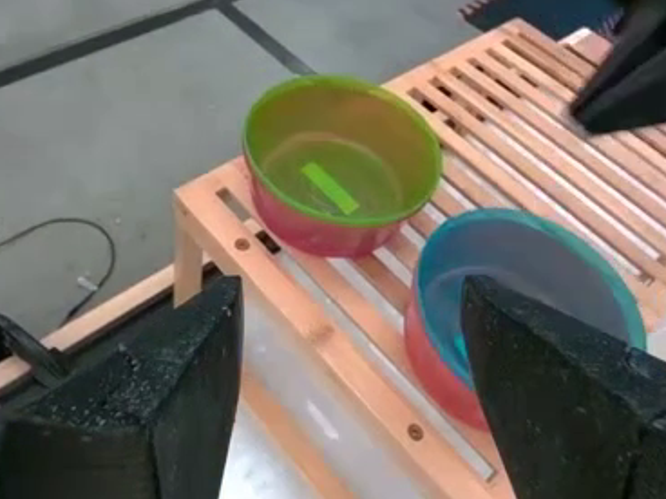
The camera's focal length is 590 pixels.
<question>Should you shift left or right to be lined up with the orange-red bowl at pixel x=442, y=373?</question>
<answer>right</answer>
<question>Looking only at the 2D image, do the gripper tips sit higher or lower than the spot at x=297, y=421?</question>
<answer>higher</answer>
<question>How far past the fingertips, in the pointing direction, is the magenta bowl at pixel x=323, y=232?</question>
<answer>20.7 centimeters</answer>
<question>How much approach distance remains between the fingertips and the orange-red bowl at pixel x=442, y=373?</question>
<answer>14.6 centimeters</answer>
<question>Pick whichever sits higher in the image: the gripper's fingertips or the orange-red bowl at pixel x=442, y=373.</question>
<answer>the gripper's fingertips</answer>
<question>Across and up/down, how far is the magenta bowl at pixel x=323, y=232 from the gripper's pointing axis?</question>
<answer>right 0.1 centimeters; down 7.4 centimeters</answer>
